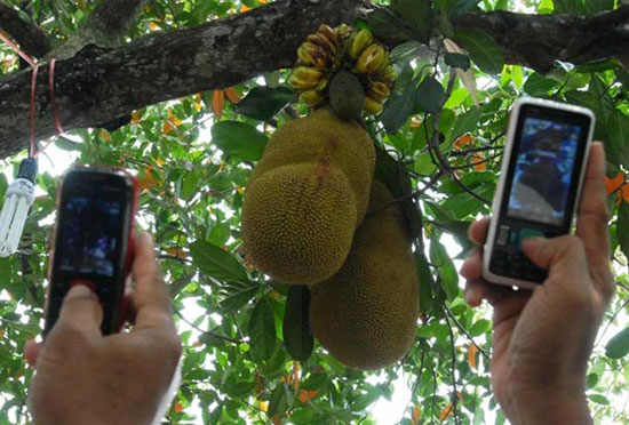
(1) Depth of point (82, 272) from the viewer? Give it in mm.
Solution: Approximately 686 mm.
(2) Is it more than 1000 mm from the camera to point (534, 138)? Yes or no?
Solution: no
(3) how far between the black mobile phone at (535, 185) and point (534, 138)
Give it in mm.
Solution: The distance is about 27 mm.
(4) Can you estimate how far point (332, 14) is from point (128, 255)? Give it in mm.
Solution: About 375 mm.
